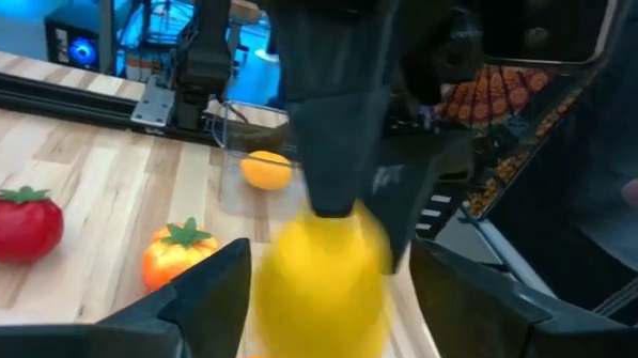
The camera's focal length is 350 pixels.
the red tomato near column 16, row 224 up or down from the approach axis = down
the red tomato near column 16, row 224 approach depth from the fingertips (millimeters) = 175
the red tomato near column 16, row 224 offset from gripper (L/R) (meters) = 0.26 to the left
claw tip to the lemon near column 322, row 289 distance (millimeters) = 10
